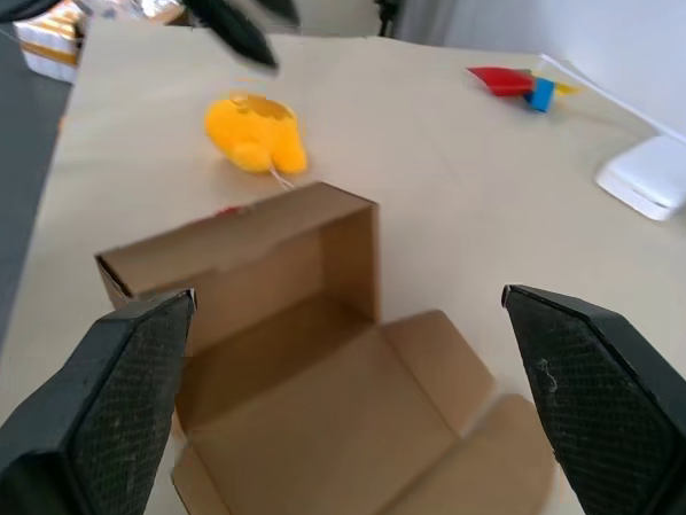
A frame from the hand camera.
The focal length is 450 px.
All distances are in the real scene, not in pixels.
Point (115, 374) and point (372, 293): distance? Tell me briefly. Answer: Somewhere around 23.6 cm.
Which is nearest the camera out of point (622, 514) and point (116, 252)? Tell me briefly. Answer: The closer one is point (622, 514).
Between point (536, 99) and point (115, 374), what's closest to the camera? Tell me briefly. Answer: It looks like point (115, 374) is nearer.
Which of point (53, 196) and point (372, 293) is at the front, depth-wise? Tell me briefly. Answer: Point (372, 293).
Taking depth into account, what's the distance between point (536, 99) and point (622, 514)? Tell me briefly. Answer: About 69.1 cm, straight-line.
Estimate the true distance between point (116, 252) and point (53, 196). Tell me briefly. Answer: It's about 19.8 cm.
